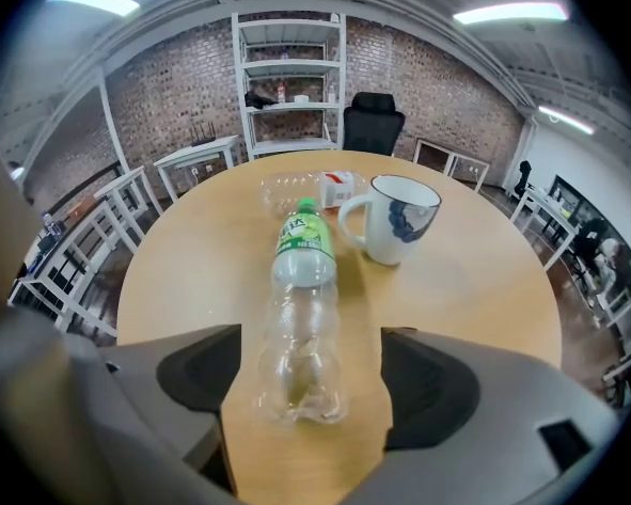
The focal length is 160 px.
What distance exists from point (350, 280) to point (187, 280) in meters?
0.213

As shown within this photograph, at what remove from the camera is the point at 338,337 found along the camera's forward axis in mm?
139

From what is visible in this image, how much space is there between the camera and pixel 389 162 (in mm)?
562

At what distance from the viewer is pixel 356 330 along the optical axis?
5.63 inches

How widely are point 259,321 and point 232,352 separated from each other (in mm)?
80

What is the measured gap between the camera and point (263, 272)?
0.627 ft

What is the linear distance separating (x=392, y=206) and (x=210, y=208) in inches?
13.91

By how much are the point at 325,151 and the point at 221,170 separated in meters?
2.073

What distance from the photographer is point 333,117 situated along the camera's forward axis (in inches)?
70.52

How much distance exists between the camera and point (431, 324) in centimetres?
14.2

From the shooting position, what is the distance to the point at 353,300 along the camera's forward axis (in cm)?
16.5

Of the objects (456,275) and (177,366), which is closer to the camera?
(177,366)

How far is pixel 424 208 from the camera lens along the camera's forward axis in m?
0.128

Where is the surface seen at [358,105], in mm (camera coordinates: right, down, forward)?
(356, -1189, 1002)

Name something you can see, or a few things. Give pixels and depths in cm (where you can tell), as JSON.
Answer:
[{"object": "white mug", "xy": [400, 220], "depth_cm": 14.0}, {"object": "green label", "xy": [305, 233]}, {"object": "red label", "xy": [324, 187]}]

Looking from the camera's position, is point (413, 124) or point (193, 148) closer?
point (193, 148)

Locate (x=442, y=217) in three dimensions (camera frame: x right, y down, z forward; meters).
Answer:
(0.269, -0.073, 0.287)

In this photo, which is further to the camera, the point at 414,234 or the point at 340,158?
the point at 340,158
